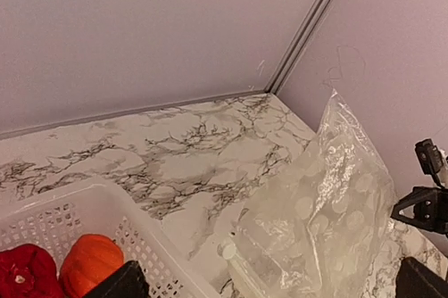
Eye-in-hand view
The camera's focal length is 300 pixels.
Along the approach direction, how far must the gripper still advance to reach the white basket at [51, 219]?
=> Around 11.7 centimeters to go.
gripper to the white basket: go left or go right?
=> Easy: left.
